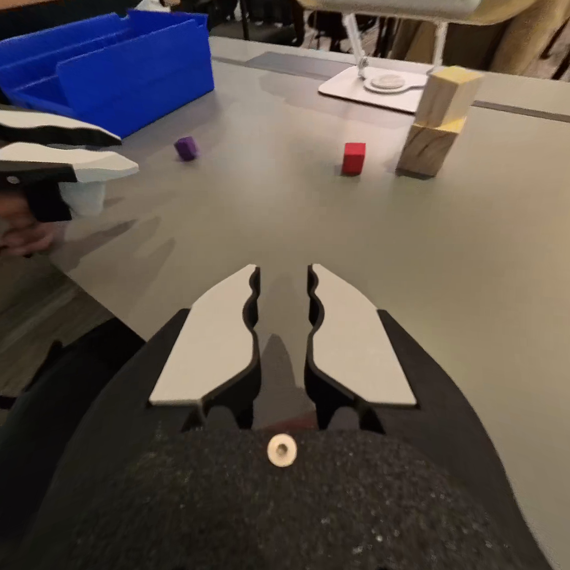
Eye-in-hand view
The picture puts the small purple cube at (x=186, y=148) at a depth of 336 mm.
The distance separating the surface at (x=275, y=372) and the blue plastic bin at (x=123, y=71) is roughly 472 mm.
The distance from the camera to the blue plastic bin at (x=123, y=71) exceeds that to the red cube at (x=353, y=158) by 56 mm.
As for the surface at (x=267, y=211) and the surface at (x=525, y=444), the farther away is the surface at (x=267, y=211).
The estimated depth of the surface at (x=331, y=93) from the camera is 449 mm.
